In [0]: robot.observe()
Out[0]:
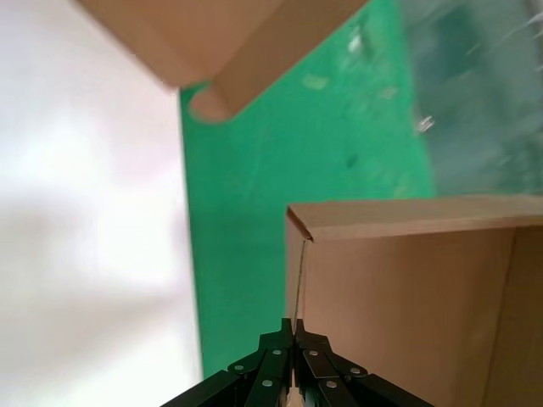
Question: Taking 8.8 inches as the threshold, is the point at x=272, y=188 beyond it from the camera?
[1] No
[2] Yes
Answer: 2

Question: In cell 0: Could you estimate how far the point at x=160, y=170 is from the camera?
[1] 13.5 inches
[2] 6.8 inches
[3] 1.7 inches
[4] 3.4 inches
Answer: 1

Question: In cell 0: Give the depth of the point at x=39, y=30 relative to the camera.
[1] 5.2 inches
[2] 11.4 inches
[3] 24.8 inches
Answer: 2

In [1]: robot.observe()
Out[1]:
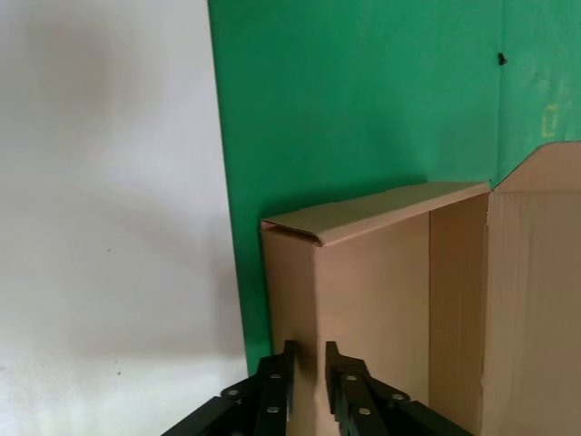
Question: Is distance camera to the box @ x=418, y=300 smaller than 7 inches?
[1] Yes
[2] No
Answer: 2

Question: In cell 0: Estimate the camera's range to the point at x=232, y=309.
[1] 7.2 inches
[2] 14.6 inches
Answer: 2

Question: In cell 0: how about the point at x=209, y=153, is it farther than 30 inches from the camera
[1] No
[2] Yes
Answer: 1

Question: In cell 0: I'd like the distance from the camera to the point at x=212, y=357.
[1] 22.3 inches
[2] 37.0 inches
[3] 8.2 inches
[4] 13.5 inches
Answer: 4

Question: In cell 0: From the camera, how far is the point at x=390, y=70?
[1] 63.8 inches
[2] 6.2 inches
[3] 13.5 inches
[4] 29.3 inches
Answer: 4

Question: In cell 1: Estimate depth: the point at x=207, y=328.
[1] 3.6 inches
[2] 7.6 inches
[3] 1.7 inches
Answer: 2

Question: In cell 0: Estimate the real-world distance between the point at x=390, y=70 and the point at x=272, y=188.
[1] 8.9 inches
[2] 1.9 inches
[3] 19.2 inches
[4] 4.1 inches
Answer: 3

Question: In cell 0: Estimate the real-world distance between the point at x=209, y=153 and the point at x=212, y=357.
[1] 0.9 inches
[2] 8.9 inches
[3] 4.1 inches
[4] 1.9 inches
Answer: 2

